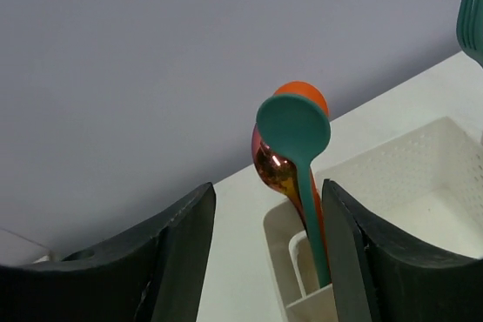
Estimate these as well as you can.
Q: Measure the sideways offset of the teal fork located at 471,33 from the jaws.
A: My estimate is 11.0 cm right.
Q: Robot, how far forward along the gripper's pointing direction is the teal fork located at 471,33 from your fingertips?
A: 8.5 cm forward.
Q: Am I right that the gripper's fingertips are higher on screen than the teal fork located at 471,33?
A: No.
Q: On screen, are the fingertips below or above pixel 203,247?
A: The fingertips appear above pixel 203,247 in the photo.
